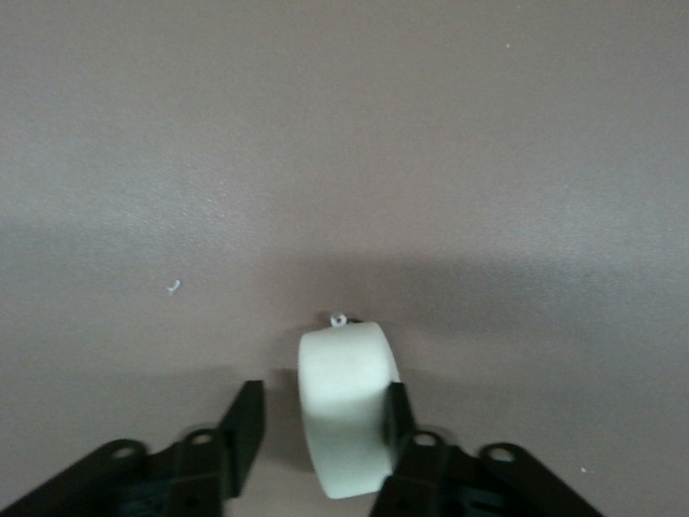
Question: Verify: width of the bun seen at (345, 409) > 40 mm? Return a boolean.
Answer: false

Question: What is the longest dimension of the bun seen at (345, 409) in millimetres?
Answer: about 60 mm

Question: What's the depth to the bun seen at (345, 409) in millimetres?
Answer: about 142 mm

